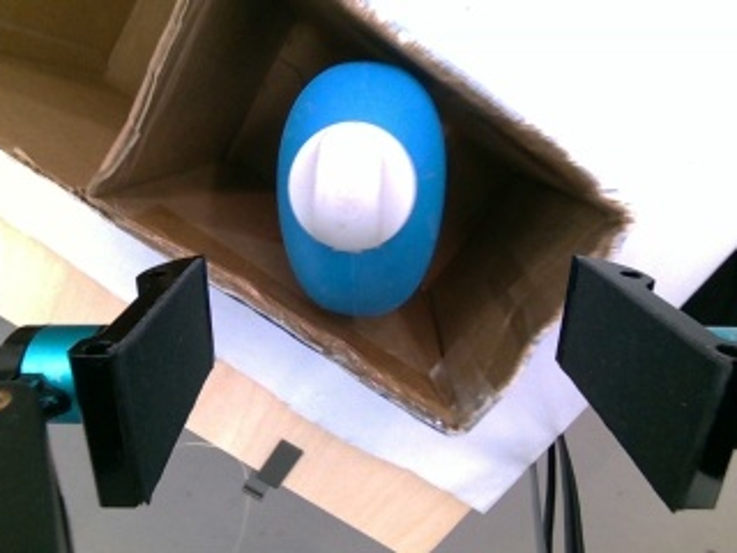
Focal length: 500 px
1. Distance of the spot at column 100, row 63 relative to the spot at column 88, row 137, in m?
Approximately 0.119 metres.
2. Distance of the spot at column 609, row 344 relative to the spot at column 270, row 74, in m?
Approximately 0.266 metres.
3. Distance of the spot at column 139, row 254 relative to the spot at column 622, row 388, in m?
Approximately 0.339 metres.
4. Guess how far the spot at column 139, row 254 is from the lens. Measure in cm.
Maybe 35.3 centimetres.
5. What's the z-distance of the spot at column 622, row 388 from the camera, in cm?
Looks like 8.9 centimetres.
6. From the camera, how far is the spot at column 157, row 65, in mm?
It's roughly 152 millimetres from the lens.
